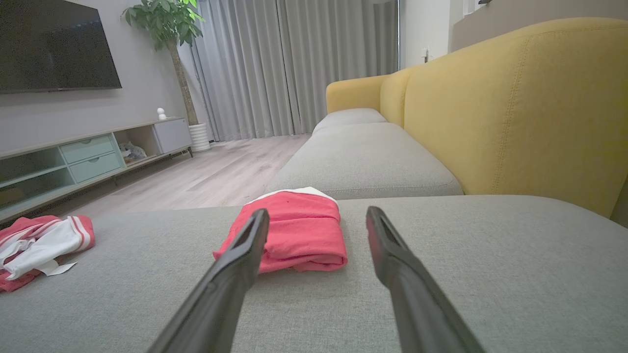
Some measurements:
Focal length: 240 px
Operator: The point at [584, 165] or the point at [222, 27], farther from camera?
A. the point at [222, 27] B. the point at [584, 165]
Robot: A
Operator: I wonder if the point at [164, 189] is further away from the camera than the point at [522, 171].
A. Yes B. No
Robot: A
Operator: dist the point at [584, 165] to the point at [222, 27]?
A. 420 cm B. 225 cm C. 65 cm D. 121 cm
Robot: A
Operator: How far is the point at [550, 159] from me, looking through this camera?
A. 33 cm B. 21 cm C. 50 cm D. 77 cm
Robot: C
